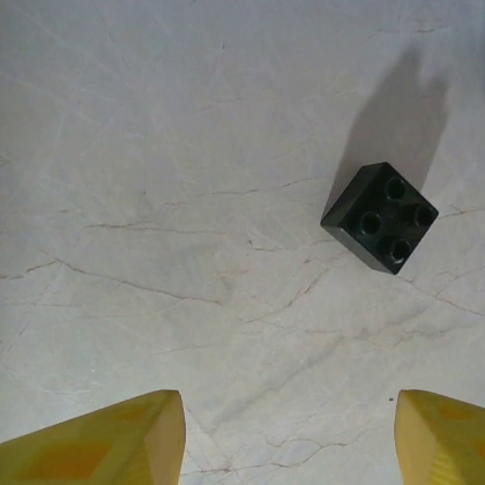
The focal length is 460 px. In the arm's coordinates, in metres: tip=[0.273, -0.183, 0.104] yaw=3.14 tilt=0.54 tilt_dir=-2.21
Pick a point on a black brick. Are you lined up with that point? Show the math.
Black brick: pixel (381, 216)
Spot straight below the gripper: (213, 330)
Error right in the image ≈ 0.060 m
Error up in the image ≈ 0.042 m
Image right, in the arm's axes = (cos(yaw), sin(yaw)) = (cos(3.14), sin(3.14)) = (-1.000, 0.002)
Image up, in the arm's axes = (-sin(yaw), cos(yaw)) = (-0.002, -1.000)
Move = error right × image right + error up × image up = 0.060 × (-1.000, 0.002) + 0.042 × (-0.002, -1.000) = (-0.060, -0.042) m
New position = tip + move = (0.273, -0.183) + (-0.060, -0.042) = (0.213, -0.225) m
Distance to move = √((-0.060)² + (-0.042)²) = 0.073 m
Lined up (within 0.02 m)? 0.073 ≥ 0.02, so no
